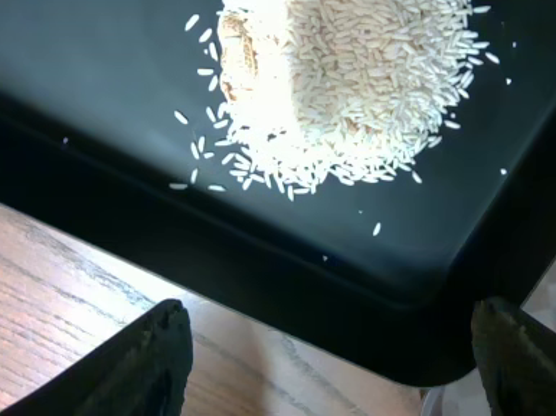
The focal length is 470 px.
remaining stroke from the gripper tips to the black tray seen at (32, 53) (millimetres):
104
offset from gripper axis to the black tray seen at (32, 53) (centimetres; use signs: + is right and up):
-11, 3
